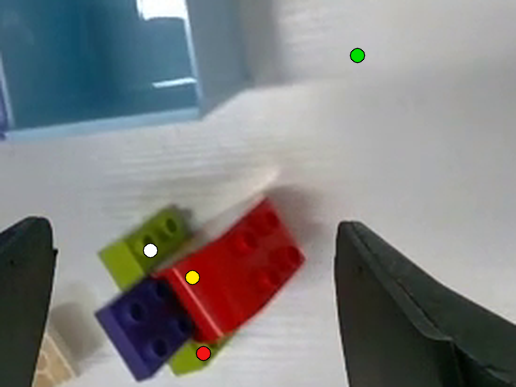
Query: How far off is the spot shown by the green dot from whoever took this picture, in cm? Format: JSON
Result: {"value_cm": 29.4}
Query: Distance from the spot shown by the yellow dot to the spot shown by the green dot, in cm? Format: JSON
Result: {"value_cm": 10.9}
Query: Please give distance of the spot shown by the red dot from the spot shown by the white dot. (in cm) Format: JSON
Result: {"value_cm": 4.8}
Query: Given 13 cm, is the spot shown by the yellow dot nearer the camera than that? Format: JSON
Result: {"value": false}
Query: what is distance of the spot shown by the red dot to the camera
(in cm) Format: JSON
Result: {"value_cm": 30.9}
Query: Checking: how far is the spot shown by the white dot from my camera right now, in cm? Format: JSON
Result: {"value_cm": 30.6}
